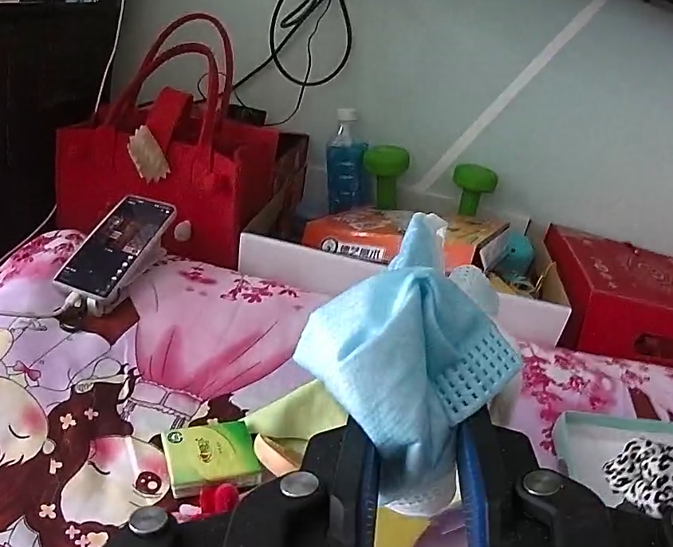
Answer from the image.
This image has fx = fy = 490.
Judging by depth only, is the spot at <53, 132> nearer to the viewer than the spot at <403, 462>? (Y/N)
N
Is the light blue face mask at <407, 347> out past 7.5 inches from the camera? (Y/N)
N
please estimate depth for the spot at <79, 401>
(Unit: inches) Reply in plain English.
Close to 13.5 inches.
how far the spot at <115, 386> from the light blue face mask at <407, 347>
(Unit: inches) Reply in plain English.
Around 13.7 inches, point to point.
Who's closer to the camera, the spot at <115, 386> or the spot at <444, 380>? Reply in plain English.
That's the spot at <444, 380>.
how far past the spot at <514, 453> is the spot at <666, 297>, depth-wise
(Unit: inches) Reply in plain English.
By about 20.4 inches.
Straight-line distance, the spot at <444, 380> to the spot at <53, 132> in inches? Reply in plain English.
That's roughly 28.2 inches.
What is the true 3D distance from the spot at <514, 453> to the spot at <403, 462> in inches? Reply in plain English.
It's about 0.9 inches.
